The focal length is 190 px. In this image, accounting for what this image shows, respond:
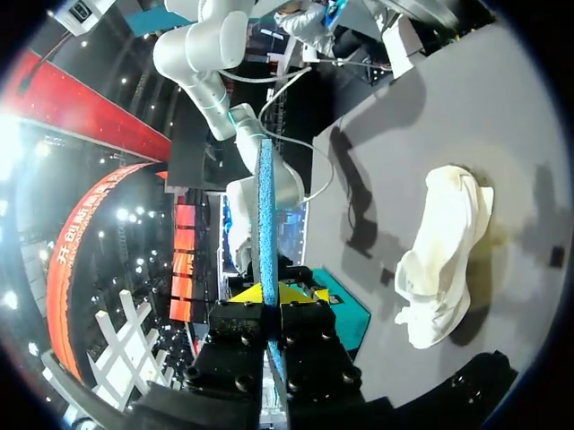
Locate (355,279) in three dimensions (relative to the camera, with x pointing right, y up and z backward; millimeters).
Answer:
(224, -193, -513)

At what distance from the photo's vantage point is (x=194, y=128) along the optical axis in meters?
2.02

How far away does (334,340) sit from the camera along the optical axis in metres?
0.07

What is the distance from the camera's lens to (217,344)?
64 mm

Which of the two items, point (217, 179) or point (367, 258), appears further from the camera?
point (217, 179)

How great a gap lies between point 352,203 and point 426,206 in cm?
36.2

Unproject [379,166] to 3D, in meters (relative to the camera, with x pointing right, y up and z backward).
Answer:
(0.256, 0.124, -0.431)

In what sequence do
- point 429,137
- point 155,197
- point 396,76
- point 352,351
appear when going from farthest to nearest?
point 155,197 → point 396,76 → point 352,351 → point 429,137

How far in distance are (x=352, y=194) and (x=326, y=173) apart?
253 millimetres

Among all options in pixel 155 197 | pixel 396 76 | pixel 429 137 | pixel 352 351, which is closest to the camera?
pixel 429 137

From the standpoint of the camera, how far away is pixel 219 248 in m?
6.01

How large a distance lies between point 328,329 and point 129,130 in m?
4.96

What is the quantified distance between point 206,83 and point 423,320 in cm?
64.4

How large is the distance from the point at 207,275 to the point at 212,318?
6.68m

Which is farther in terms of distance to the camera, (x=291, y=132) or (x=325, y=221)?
(x=291, y=132)

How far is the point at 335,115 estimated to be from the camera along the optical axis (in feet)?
6.88

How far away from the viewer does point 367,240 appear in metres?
0.48

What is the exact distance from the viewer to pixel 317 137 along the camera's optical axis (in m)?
0.90

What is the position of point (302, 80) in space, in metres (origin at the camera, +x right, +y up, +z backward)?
(0.317, 1.926, -2.217)

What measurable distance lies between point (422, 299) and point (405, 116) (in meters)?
0.38

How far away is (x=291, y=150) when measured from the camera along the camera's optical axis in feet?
7.43

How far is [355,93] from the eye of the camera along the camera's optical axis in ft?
5.36

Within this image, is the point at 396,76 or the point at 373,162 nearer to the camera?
the point at 373,162
